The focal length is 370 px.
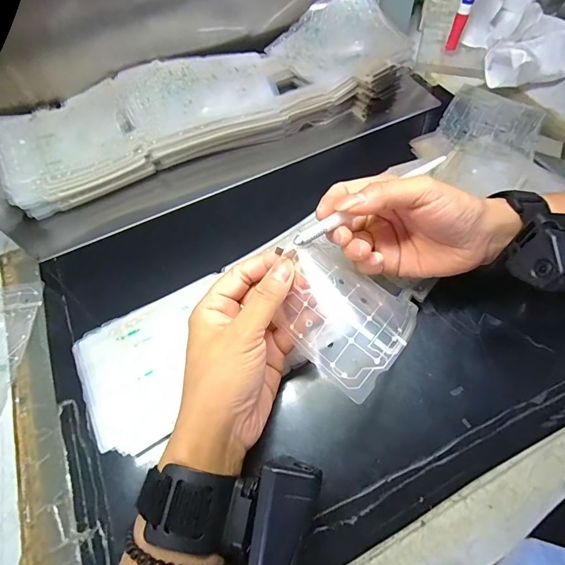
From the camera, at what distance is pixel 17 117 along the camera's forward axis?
0.37 m

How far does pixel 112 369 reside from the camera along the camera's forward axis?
0.28 metres

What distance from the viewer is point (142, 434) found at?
0.26 metres

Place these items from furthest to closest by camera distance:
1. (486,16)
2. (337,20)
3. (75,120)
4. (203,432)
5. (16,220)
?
(486,16), (337,20), (75,120), (16,220), (203,432)

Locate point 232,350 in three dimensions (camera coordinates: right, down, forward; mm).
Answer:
(-29, 39, 212)

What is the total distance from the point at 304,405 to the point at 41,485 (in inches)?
7.39

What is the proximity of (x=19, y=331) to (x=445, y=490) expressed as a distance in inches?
13.62

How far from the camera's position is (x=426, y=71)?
47.1 centimetres

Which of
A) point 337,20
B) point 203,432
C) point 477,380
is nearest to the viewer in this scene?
point 203,432

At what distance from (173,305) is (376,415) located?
182mm

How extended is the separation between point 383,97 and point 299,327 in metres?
0.30

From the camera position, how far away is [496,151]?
38.6 cm

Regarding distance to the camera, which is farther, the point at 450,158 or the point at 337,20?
the point at 337,20

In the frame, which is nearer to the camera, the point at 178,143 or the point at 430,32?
the point at 178,143

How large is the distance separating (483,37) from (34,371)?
645 mm

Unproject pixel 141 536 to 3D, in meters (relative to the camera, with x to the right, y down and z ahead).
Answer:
(-0.071, 0.126, 0.187)

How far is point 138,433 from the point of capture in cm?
25.9

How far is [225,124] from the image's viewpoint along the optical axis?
0.38 metres

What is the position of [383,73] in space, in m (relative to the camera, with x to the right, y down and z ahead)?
(0.111, -0.230, 0.401)

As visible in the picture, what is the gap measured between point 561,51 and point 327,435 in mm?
522

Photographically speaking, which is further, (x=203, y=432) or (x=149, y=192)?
(x=149, y=192)

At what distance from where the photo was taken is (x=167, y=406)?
26.9cm

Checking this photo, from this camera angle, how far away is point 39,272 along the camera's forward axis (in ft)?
1.10
